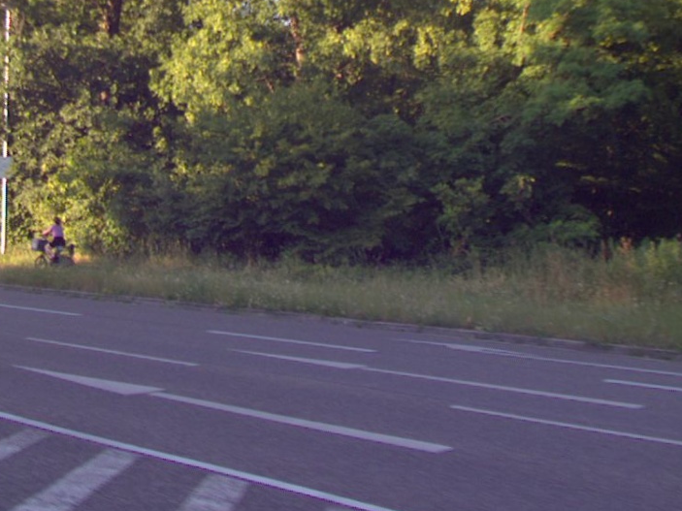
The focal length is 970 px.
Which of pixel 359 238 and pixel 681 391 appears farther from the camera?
pixel 359 238

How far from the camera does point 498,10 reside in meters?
30.9

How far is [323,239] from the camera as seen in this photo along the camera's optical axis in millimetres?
26484

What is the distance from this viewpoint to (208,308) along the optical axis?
1979cm

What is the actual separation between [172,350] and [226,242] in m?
15.4

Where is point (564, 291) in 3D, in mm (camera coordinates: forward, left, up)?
(21227, -4436, -681)

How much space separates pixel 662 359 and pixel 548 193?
14.2 meters

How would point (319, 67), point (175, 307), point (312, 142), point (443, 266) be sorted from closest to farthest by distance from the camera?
point (175, 307) → point (443, 266) → point (312, 142) → point (319, 67)

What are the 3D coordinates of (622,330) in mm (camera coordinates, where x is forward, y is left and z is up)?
(15600, -4064, -1050)

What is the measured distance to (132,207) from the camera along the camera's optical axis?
2885 cm

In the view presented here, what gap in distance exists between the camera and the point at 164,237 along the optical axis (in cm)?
2845

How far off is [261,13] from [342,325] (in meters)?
15.5

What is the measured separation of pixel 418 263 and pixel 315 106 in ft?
17.1

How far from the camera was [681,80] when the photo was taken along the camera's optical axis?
1234 inches

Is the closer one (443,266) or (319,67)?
(443,266)

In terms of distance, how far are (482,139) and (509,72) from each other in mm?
3910

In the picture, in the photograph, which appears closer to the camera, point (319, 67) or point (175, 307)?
point (175, 307)

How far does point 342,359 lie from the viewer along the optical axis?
41.9 ft

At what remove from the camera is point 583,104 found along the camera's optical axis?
25.7m

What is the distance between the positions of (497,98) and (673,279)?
11137mm

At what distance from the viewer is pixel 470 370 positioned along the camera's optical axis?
40.3 ft

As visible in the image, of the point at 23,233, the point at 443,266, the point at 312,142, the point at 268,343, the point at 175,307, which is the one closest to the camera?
the point at 268,343

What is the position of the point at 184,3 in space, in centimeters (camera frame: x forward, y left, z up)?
(3379, 550, 873)
